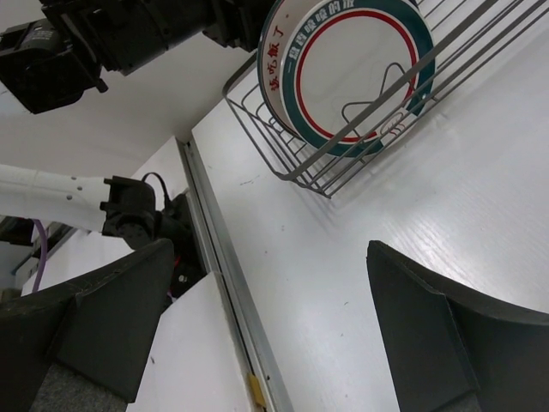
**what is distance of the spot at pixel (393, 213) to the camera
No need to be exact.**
Approximately 15 in.

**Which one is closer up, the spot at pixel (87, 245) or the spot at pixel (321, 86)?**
Pretty sure it's the spot at pixel (321, 86).

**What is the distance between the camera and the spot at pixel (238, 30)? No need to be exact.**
14 in or so.

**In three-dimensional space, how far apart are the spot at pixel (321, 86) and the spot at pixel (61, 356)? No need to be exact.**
Best guess: 14 in.

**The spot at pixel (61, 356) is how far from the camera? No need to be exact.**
Estimated at 3 in.

